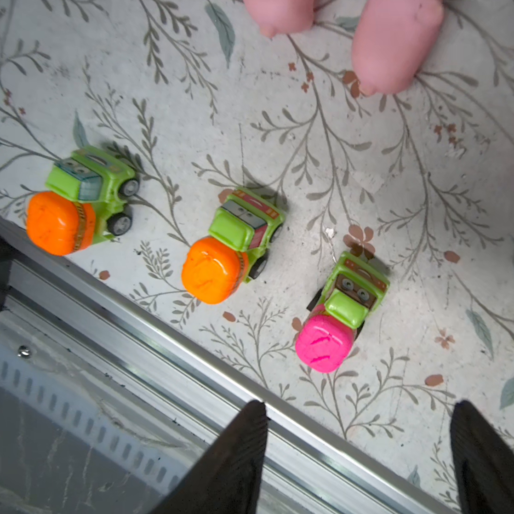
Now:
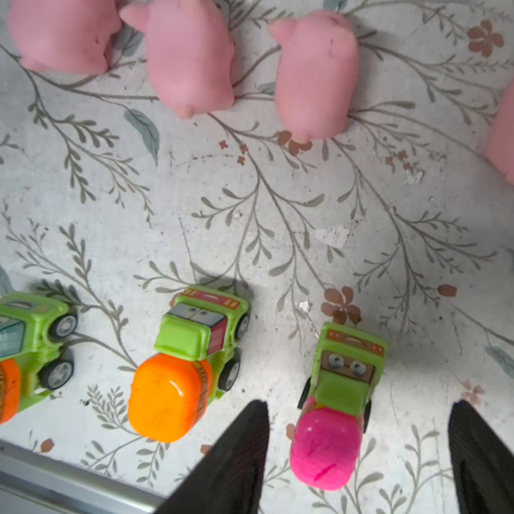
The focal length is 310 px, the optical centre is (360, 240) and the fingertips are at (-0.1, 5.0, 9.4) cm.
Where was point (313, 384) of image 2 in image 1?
[324, 295]
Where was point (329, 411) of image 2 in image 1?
[333, 319]
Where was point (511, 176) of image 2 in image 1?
out of view
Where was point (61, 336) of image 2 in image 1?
[126, 195]
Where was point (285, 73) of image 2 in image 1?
[368, 22]
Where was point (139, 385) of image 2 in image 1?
[193, 257]
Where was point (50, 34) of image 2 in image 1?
out of view
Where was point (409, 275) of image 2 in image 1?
[424, 235]
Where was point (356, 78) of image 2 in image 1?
[431, 45]
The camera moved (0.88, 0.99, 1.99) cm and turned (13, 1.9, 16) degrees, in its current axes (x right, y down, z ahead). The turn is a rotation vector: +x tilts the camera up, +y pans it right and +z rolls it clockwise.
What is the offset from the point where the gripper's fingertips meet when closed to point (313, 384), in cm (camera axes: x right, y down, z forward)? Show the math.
Same point in image 1: (324, 295)
Lens distortion: small
With the camera's turn undone = (324, 295) rotated by (-13, -1.9, -16) degrees = (339, 382)
Shift in x = 339 - 313 = 26 px
Pixels from centre = 339 - 360 = -21 px
Depth = (focal length × move right - pixels from centre × move ahead) / shift = (310 × 0.88 - (-21) × 1.99) / 26 = (272.8 - (-41.79)) / 26 = 314.59 / 26 = 12.1 cm
Right of the camera ≈ -1.8 cm
Down from the camera ≈ 5.2 cm
From the fingertips = (right, down, depth) - fingertips = (-1.8, 5.2, 12.1) - (-0.1, 5.0, 9.4) = (-1.7, 0.2, 2.7) cm
Would closing now pinch that exact spot? no
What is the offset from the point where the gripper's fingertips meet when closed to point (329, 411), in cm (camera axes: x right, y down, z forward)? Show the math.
Same point in image 1: (333, 319)
Lens distortion: small
With the camera's turn undone = (333, 319) rotated by (-13, -1.9, -16) degrees = (355, 406)
Shift in x = 355 - 329 = 26 px
Pixels from centre = 355 - 360 = -5 px
Depth = (focal length × move right - pixels from centre × move ahead) / shift = (310 × 0.88 - (-5) × 1.99) / 26 = (272.8 - (-9.95)) / 26 = 282.75 / 26 = 10.9 cm
Right of the camera ≈ -1.1 cm
Down from the camera ≈ 5.6 cm
From the fingertips = (right, down, depth) - fingertips = (-1.1, 5.6, 10.9) - (-0.1, 5.0, 9.4) = (-1.0, 0.6, 1.5) cm
Would closing now pinch that exact spot? maybe
